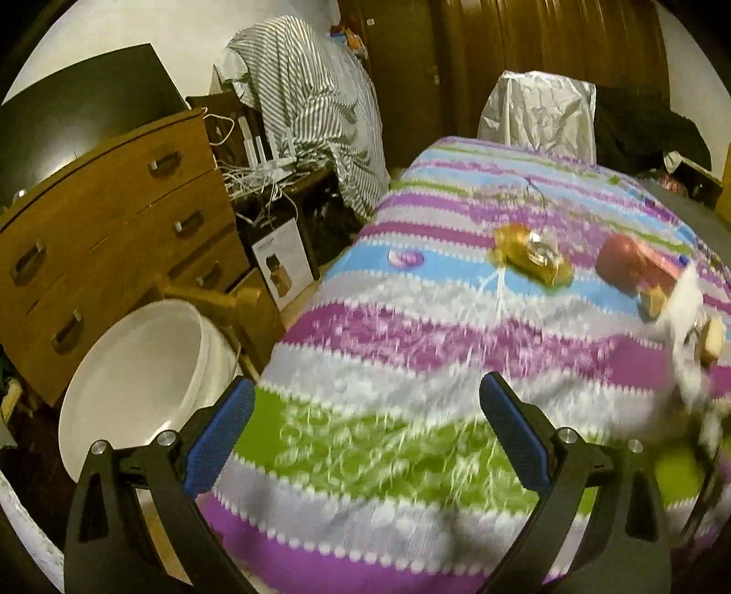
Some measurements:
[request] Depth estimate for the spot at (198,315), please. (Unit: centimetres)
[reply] 24cm
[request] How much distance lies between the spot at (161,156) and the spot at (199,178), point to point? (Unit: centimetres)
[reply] 15cm
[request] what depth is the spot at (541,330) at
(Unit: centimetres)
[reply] 22cm
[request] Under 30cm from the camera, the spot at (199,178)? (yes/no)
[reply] No
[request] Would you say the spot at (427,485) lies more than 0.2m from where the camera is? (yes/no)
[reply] No
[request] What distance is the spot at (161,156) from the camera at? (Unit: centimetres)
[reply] 49cm
